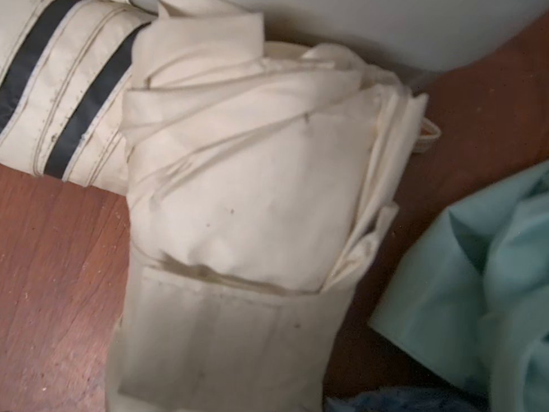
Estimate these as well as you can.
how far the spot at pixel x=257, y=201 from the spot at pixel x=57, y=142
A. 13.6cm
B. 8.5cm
B
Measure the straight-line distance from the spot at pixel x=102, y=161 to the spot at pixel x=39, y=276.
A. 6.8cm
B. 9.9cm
A
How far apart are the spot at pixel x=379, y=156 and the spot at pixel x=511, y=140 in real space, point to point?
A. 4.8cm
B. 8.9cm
B
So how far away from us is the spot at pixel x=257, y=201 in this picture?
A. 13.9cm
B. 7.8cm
B
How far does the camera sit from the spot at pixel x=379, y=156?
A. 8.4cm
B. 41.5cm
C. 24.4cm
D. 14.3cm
A
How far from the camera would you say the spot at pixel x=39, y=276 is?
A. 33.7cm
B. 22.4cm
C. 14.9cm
C
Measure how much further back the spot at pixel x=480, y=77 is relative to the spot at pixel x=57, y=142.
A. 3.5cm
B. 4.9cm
A
